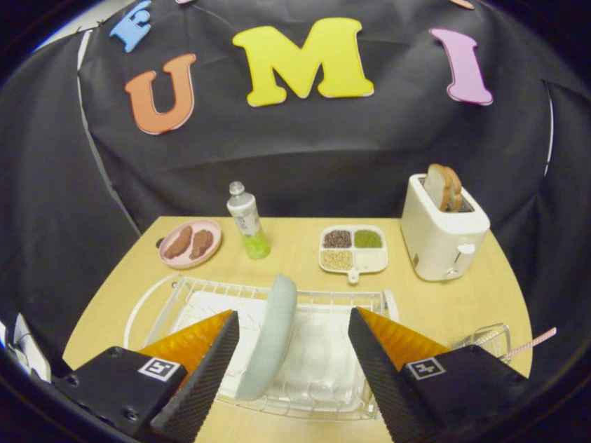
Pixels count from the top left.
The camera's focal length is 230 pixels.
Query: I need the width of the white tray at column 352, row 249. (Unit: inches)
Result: Close to 6.8 in.
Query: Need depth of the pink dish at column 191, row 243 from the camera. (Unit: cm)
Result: 63.1 cm or so.
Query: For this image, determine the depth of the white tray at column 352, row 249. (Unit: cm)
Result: The camera is 55.7 cm from the white tray at column 352, row 249.
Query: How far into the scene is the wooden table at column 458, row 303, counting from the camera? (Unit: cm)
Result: 36.8 cm or so.
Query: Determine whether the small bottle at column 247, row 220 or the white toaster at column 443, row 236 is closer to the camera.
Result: I'd say the white toaster.
